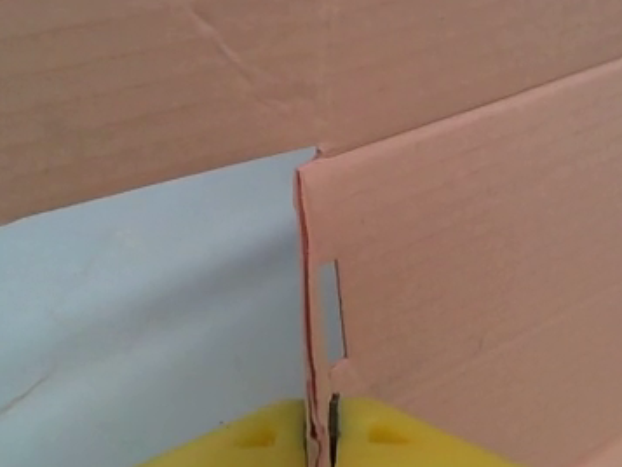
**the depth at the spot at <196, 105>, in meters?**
0.073

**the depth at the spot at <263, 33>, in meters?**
0.073

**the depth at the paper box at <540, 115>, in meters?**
0.102

